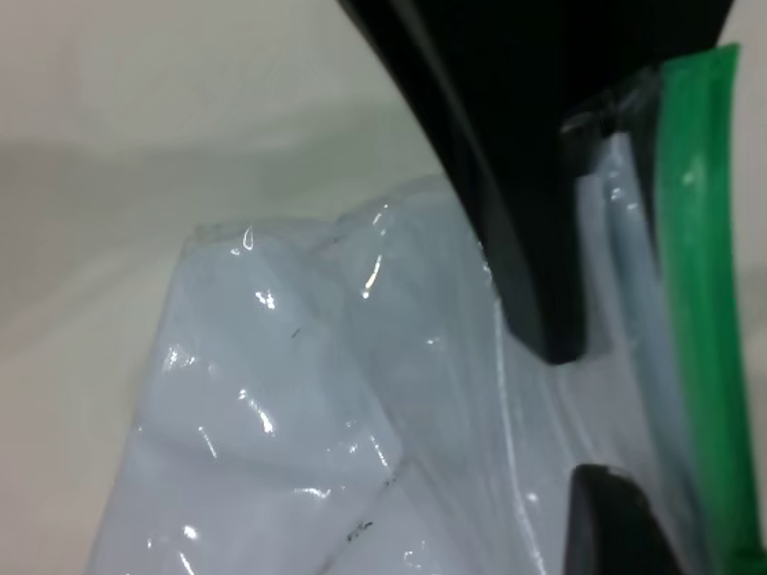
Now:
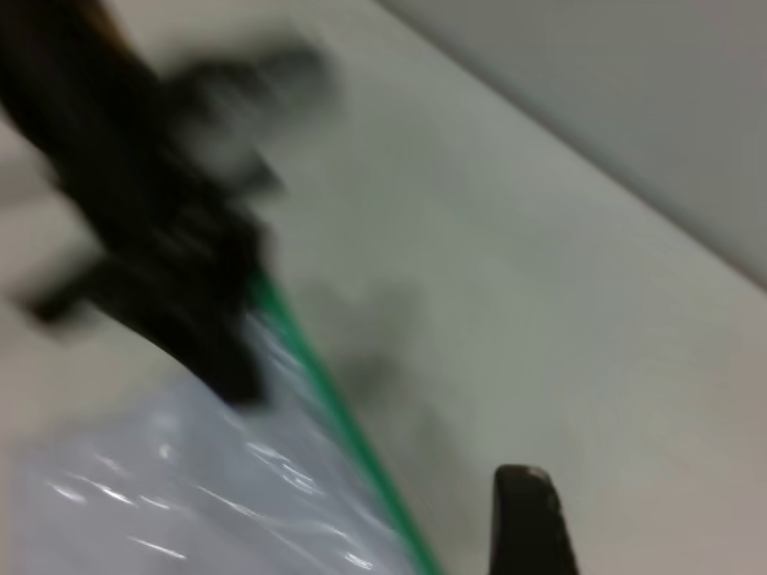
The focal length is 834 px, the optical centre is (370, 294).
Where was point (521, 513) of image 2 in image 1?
on the gripper
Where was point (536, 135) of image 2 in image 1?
out of view
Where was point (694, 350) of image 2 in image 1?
out of view
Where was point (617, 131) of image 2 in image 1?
out of view
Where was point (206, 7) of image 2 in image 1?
out of view
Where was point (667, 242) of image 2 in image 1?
out of view
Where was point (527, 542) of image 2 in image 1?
on the gripper
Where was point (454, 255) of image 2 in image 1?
out of view
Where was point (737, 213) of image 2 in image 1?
out of view
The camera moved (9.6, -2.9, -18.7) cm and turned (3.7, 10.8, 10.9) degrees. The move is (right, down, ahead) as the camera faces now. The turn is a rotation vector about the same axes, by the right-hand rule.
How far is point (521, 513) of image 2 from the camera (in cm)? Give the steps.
Same point in image 1: it moves with the camera, so can't triangulate
Depth by eye ≈ 10.6 cm
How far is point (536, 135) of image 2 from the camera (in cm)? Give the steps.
Same point in image 1: out of view, so can't triangulate
Depth by eye ≈ 52.9 cm
